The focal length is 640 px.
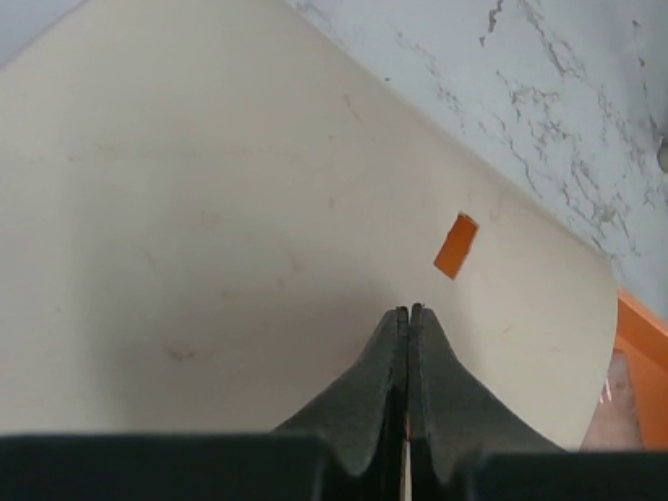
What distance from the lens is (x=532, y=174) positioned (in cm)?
44.8

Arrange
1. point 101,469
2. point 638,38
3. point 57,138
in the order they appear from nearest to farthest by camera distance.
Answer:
point 101,469 < point 57,138 < point 638,38

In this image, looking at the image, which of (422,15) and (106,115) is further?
(422,15)

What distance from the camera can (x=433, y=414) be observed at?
8.8 centimetres

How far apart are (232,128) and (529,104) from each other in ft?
1.154

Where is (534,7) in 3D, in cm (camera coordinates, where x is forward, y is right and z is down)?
(46.3, 15.0, -18.3)

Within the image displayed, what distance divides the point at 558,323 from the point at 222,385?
0.091 m

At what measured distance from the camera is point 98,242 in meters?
0.141

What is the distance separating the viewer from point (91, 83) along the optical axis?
0.147m

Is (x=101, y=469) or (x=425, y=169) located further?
(x=425, y=169)

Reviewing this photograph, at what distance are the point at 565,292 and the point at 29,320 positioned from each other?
0.438 ft

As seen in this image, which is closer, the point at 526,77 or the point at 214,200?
the point at 214,200

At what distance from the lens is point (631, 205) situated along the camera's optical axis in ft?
1.519

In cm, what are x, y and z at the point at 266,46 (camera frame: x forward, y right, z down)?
(16.6, -1.7, -5.2)

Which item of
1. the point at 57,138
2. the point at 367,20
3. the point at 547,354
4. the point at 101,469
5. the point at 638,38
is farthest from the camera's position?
the point at 638,38

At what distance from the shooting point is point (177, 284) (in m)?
0.144

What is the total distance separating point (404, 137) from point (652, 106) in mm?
391

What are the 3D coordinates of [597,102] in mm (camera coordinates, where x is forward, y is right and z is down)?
(466, 201, -113)

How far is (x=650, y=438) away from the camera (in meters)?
0.234

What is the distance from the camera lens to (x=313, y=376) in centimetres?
14.7

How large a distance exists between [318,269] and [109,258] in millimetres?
45

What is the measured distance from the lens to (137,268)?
142 mm

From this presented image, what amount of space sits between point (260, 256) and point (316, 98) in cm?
4.6
